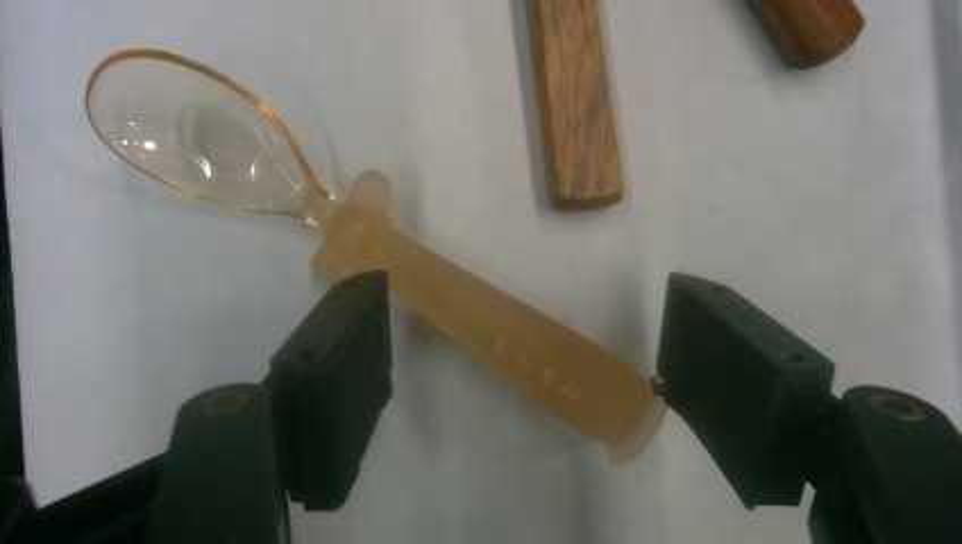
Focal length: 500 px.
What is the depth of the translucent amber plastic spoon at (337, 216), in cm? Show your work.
Real size ≈ 14.2 cm
Edges: (95, 69), (662, 415)
Size in pixels = √((662 − 95)² + (415 − 69)²) = 664 px
Depth = focal length × real size / size in pixels = 500 × 14.2 / 664 = 10.7 cm
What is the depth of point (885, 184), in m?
0.118
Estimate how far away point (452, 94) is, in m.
0.113
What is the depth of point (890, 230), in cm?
11.8
